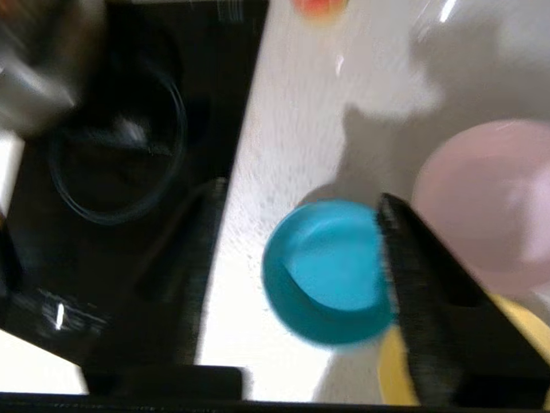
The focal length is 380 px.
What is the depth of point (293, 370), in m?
0.339
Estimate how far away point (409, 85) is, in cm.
34.8
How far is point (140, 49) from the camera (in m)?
0.447
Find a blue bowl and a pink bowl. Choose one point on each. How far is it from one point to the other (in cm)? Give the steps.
Blue bowl: pixel (324, 269), depth ≈ 34.0 cm
Pink bowl: pixel (514, 201), depth ≈ 31.1 cm
Difference in the image plane ≈ 16.5 cm
Depth difference = 34.0 - 31.1 = 2.9 cm
Total distance = √(difference in the image plane² + depth difference²) = √(16.5² + 2.9²) = 16.8 cm
